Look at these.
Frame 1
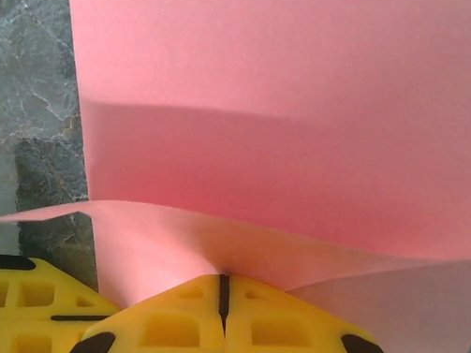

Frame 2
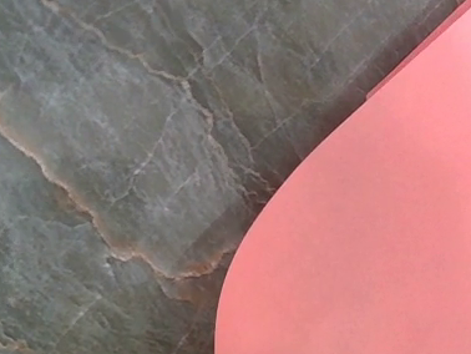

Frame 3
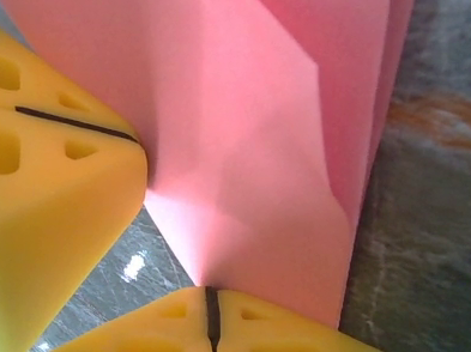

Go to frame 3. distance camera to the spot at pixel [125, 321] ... 0.077 meters
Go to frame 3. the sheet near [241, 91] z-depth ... 0.063 meters
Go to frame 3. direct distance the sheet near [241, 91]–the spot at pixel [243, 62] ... 0.004 meters
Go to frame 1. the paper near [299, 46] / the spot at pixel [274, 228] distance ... 0.039 meters
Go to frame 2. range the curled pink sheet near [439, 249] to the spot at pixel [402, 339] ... 0.024 meters
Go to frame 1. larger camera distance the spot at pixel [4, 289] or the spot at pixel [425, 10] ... The spot at pixel [4, 289]
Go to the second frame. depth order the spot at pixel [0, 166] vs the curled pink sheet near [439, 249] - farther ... The curled pink sheet near [439, 249]
